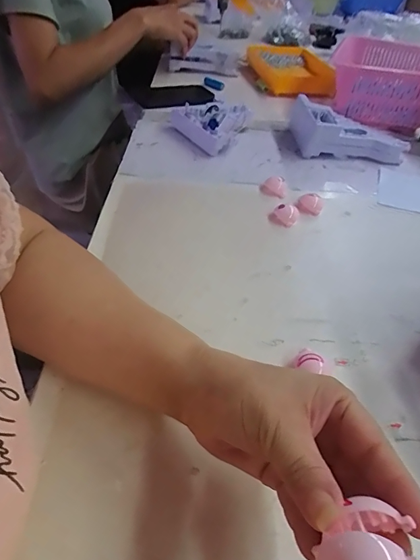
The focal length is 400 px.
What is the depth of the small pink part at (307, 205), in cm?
50.5
